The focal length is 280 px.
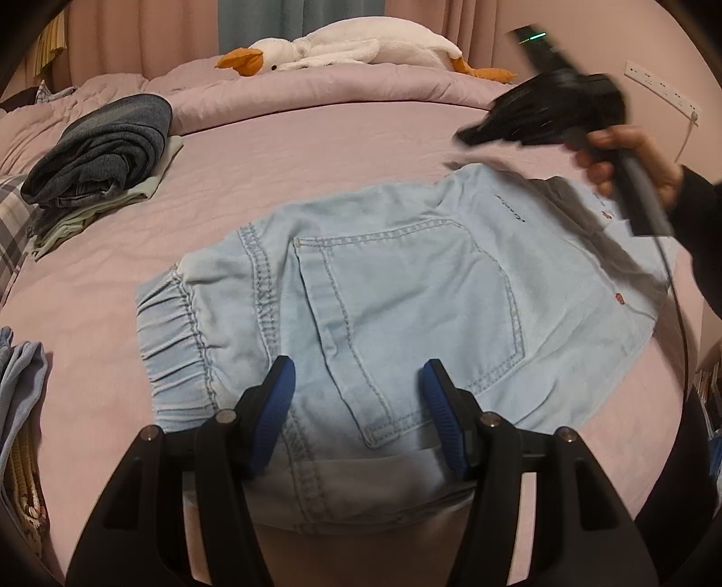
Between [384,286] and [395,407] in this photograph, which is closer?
[395,407]

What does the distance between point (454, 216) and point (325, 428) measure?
145 millimetres

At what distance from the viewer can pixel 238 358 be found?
113 mm

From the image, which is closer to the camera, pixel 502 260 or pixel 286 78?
pixel 502 260

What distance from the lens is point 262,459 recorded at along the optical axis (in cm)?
6.5

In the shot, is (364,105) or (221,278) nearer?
(221,278)

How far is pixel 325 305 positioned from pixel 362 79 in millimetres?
491

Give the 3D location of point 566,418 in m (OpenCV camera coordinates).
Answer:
(0.105, 0.065, 0.102)

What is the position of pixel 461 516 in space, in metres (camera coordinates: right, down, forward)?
(0.043, 0.097, 0.084)

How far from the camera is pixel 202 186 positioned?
0.222 metres

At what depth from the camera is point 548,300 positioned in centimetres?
13.5

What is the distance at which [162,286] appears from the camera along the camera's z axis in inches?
4.83

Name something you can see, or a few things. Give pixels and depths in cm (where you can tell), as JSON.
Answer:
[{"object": "plush goose", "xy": [352, 45]}, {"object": "light-blue denim pants", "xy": [406, 294], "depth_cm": 13.1}]

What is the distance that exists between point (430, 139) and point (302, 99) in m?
0.239

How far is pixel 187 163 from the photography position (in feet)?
0.854

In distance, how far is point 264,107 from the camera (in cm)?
36.4

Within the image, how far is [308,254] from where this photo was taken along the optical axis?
0.136 m

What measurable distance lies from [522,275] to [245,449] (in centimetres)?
16.1
